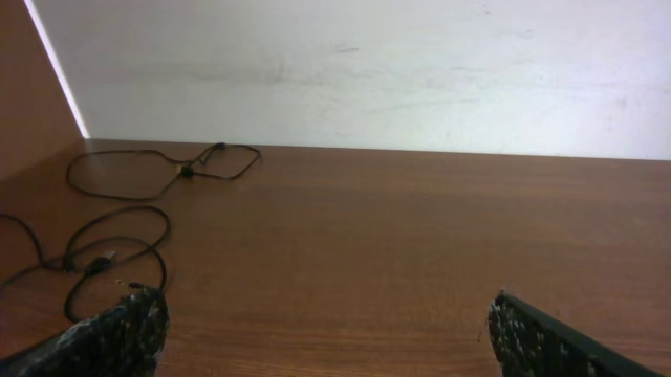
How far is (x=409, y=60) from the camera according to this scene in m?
0.546

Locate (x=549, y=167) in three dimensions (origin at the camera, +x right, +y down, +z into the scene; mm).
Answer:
(354, -37, 561)

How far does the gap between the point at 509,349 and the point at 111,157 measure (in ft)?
2.205

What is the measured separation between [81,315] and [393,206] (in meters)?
0.352

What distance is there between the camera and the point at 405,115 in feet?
1.941

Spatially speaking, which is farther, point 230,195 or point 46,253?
point 230,195

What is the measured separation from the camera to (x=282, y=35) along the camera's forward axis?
0.545m

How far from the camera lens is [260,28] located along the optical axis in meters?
0.543

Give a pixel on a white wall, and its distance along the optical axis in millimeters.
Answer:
(366, 63), 555 millimeters

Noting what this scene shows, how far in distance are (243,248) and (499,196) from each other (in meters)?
0.351

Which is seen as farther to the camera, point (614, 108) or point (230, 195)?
point (614, 108)

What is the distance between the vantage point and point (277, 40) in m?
0.550

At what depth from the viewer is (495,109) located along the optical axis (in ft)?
1.876

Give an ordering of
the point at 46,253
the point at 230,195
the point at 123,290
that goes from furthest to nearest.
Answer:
the point at 230,195
the point at 46,253
the point at 123,290

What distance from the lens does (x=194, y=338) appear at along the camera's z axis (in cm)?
28.0

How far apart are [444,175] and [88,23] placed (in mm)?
637

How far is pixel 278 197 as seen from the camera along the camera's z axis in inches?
18.71

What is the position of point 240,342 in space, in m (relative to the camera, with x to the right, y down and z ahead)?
(-0.078, 0.126, 0.277)
